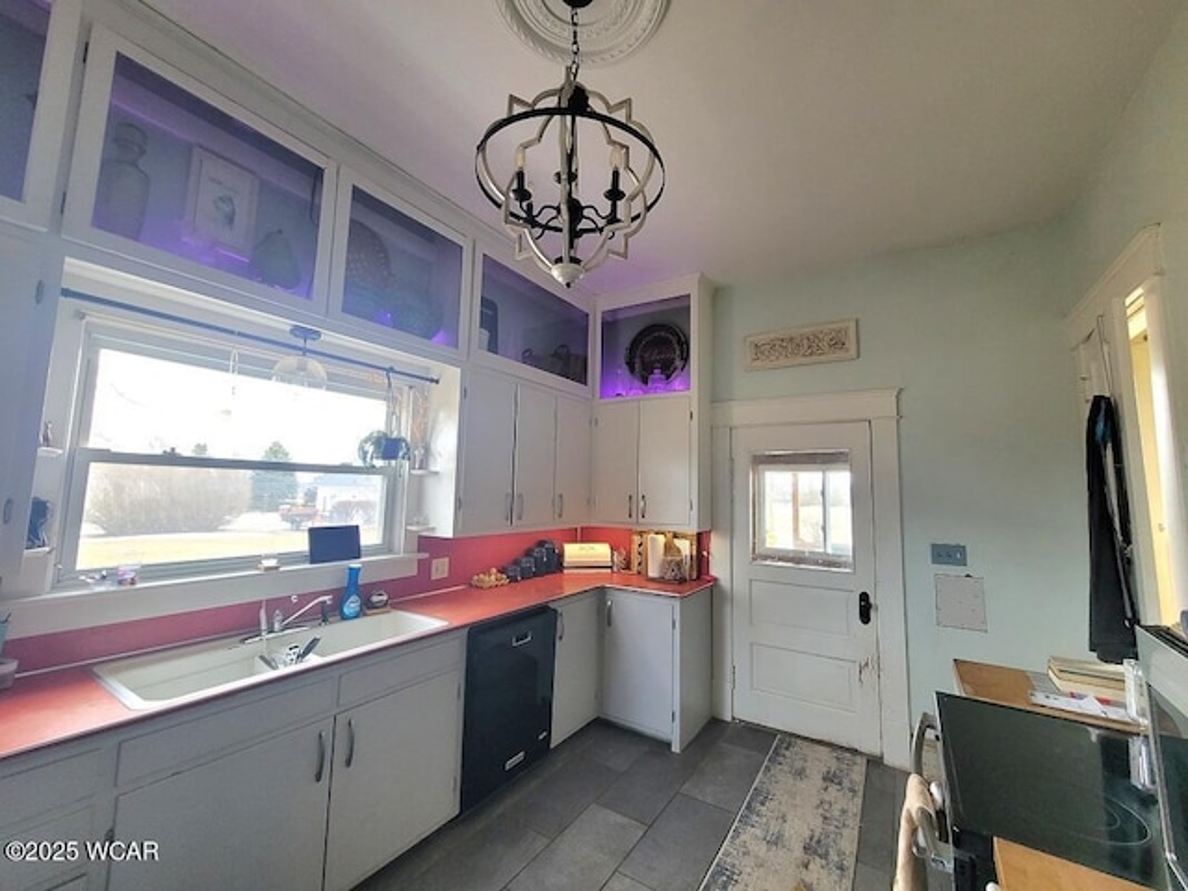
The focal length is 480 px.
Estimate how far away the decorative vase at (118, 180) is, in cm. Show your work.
Opposite edges: (133, 122), (116, 235)
Actual size ≈ 35.2 cm
Apparent size = √((133 − 116)² + (235 − 122)²) = 114 px
Depth = focal length × actual size ÷ apparent size = 480 × 35.2 ÷ 114 = 148.2 cm
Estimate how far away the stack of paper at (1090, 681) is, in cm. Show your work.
Opposite edges: (1047, 671), (1125, 685)
Actual size ≈ 28.6 cm
Apparent size = √((1125 − 1047)² + (685 − 671)²) = 79 px
Depth = focal length × actual size ÷ apparent size = 480 × 28.6 ÷ 79 = 173.8 cm
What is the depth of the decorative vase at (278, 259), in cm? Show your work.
Opposite edges: (277, 228), (277, 287)
Actual size ≈ 22.4 cm
Apparent size = 287 − 228 = 59 px
Depth = focal length × actual size ÷ apparent size = 480 × 22.4 ÷ 59 = 182.2 cm
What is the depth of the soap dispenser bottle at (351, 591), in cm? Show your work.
Opposite edges: (351, 563), (351, 620)
Actual size ≈ 26.3 cm
Apparent size = 620 − 563 = 57 px
Depth = focal length × actual size ÷ apparent size = 480 × 26.3 ÷ 57 = 221.5 cm
